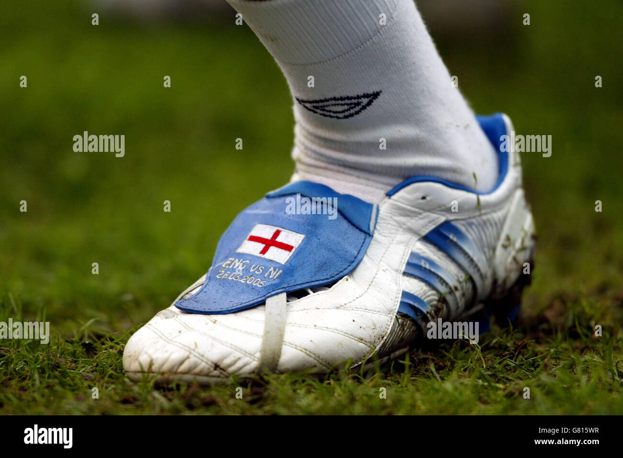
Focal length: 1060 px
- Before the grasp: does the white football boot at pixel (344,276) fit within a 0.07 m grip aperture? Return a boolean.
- False
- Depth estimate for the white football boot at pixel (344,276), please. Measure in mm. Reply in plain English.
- Along the camera's viewing axis, the white football boot at pixel (344,276) is 632 mm out.
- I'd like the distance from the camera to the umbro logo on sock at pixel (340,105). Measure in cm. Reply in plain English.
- The umbro logo on sock at pixel (340,105) has a depth from the camera of 65.9 cm.
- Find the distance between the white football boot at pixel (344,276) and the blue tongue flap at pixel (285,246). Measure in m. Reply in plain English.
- The segment joining the white football boot at pixel (344,276) and the blue tongue flap at pixel (285,246) has a length of 0.040 m.
